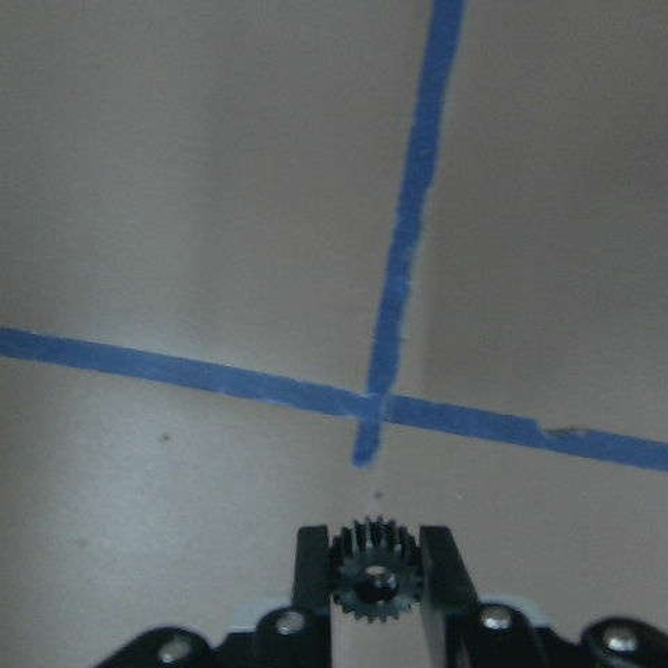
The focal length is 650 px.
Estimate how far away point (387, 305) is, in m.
0.216
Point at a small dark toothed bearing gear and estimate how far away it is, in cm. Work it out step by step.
Location: (376, 571)
Endpoints: (374, 520), (378, 618)
Span in the image = √((378 - 374)² + (618 - 520)²) = 98 px
Physical span ≈ 2.2 cm
Distance = focal length × physical span / span in the image = 650 × 2.2 / 98 = 14.6 cm
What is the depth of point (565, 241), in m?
0.210
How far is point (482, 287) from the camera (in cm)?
21.4
